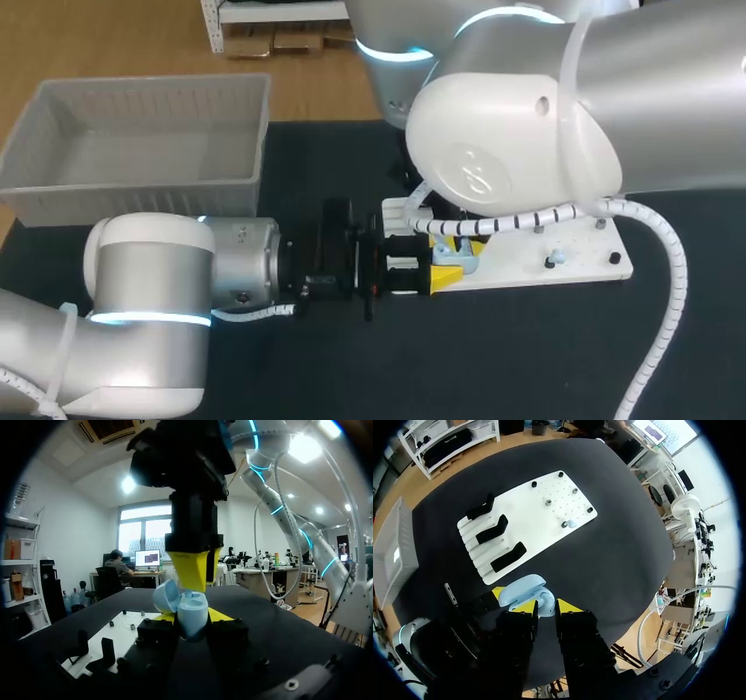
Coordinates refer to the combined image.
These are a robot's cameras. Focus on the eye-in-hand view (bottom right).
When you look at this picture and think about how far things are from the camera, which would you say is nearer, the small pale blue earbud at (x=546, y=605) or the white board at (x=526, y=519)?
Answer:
the small pale blue earbud
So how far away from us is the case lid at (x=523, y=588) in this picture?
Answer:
10.6 cm
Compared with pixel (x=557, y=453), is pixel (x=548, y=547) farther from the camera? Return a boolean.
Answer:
false
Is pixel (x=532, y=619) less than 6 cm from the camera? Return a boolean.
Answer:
false
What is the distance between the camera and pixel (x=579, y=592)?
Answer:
25.2 cm
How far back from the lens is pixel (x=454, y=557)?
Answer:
20.5 cm
